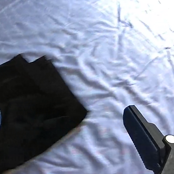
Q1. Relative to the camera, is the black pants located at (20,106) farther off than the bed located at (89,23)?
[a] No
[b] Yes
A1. [a] No

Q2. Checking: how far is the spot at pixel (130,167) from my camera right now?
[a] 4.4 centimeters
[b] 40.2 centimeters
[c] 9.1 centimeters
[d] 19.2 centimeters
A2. [b] 40.2 centimeters

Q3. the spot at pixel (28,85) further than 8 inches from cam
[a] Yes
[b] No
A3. [a] Yes

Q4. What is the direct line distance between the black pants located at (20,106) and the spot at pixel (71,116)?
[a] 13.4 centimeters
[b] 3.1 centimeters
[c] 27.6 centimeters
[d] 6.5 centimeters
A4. [a] 13.4 centimeters

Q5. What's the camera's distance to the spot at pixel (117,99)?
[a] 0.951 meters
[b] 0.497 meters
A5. [b] 0.497 meters

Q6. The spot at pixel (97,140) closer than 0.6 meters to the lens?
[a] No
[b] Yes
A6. [b] Yes

